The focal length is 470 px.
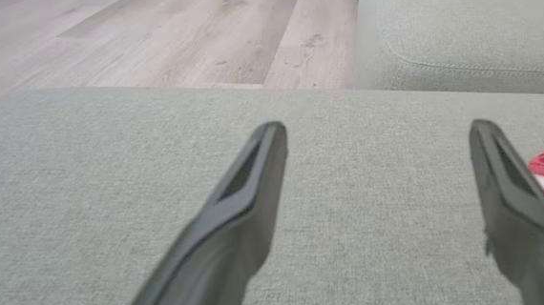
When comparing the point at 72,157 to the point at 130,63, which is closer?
the point at 72,157

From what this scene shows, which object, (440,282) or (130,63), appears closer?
(440,282)

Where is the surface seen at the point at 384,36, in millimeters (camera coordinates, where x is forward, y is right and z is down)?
(657, 162, -170)

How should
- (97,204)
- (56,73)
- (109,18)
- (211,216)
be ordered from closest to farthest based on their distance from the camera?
(211,216) < (97,204) < (56,73) < (109,18)

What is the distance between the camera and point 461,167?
0.287 metres

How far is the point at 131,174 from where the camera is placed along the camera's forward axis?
12.38 inches

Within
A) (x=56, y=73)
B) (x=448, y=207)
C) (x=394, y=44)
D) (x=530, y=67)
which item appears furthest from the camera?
(x=56, y=73)

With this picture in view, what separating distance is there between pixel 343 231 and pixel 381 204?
3.1 centimetres

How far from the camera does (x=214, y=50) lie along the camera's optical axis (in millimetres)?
1498

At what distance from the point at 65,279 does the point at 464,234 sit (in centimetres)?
19.4

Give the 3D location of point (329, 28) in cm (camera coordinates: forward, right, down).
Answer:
(168.4, 20.8, -45.9)

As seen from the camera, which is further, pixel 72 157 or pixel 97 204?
pixel 72 157

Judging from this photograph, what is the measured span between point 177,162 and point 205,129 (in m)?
0.047

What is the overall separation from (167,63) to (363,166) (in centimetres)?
121.4

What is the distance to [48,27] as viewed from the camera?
1727 millimetres

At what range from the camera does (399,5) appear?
0.731 metres

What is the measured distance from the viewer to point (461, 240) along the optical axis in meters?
0.233

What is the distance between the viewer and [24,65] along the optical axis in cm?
143.3

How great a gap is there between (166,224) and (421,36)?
0.469 meters

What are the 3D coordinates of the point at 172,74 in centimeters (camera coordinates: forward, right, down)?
(135.4, -26.8, -21.8)

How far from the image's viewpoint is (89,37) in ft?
5.315

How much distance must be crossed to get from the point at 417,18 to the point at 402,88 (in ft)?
0.500

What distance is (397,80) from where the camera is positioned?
581 millimetres
